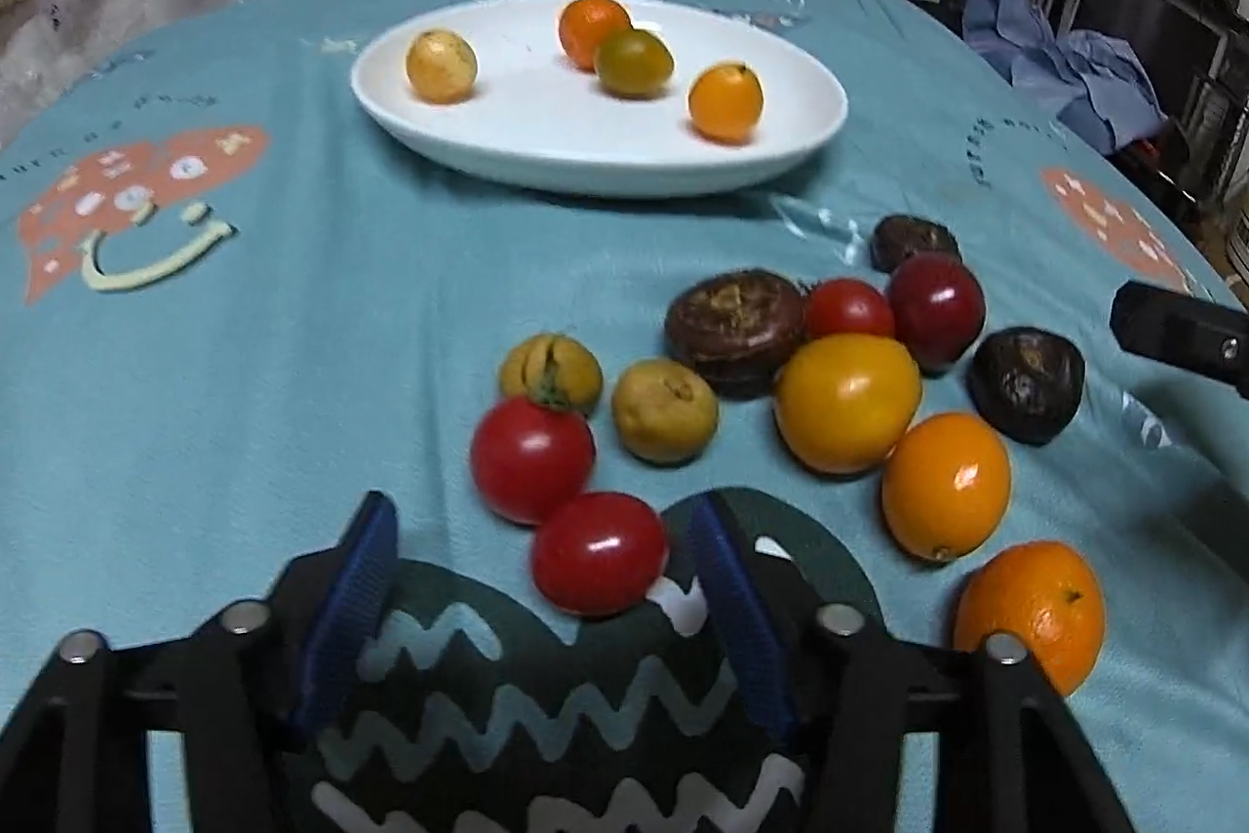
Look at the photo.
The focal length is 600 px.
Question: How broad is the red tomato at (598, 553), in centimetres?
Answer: The red tomato at (598, 553): about 2.9 centimetres.

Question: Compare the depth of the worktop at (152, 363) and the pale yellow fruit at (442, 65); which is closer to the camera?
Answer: The nearer one is the worktop.

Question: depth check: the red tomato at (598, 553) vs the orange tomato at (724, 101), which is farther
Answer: That's the orange tomato.

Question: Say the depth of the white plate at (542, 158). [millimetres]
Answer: Looks like 202 millimetres.

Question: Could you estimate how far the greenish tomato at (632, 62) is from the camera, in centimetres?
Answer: Looks like 28.2 centimetres.

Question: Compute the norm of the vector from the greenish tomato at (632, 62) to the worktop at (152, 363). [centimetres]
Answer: I get 26.0 centimetres.

